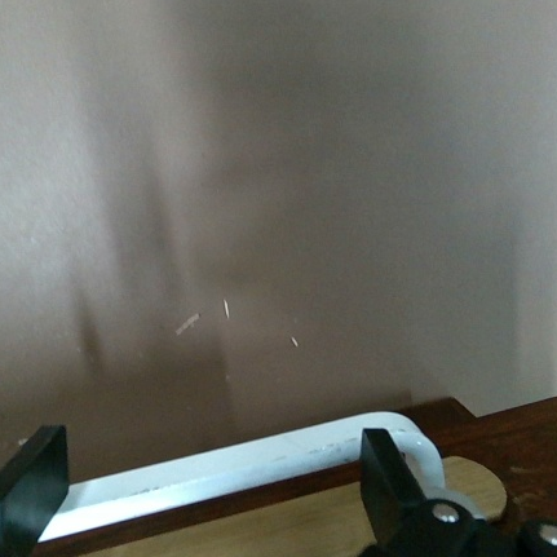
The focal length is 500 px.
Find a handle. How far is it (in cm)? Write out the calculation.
Pixel: (256, 464)
Opposite edges: (67, 495), (434, 446)
Apparent size = √((434 − 67)² + (495 − 446)²) = 370 px
Actual size ≈ 11.7 cm
Depth = focal length × actual size / apparent size = 500 × 11.7 / 370 = 15.8 cm
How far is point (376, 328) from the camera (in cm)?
31.1
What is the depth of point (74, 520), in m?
0.146
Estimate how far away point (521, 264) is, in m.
0.318
